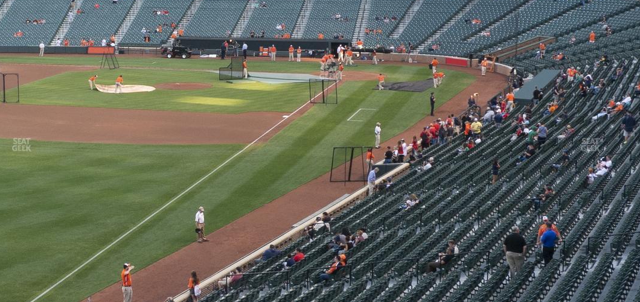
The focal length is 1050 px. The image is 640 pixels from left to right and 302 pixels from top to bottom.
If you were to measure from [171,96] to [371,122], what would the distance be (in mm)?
11828

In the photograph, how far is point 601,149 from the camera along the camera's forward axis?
114 ft

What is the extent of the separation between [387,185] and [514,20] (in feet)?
133

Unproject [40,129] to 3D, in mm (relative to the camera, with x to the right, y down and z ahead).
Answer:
(-12118, -877, 44582)

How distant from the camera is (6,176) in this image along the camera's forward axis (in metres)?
35.6

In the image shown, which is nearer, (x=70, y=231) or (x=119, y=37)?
(x=70, y=231)

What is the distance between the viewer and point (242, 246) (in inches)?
1156

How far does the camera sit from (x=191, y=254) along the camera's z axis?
28.5m

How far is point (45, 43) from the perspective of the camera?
75.5m

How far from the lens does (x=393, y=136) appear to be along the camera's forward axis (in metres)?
45.2

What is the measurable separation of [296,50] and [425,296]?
5129 cm

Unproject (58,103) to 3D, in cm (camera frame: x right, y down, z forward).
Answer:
(-1313, -234, 5185)

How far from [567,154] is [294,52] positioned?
39532mm

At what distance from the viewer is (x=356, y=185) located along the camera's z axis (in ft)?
120

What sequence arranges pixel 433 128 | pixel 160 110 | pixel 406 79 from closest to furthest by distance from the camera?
pixel 433 128 < pixel 160 110 < pixel 406 79

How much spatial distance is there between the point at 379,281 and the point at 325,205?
9.98 m

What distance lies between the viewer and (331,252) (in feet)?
87.5

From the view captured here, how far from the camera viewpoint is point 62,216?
102 feet

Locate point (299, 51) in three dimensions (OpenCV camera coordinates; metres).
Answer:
(-1.43, -6.75, 71.47)

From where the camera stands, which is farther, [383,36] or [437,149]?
[383,36]

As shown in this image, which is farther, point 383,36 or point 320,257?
point 383,36

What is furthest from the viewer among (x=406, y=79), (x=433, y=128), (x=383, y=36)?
(x=383, y=36)

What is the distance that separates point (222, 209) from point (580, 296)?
584 inches
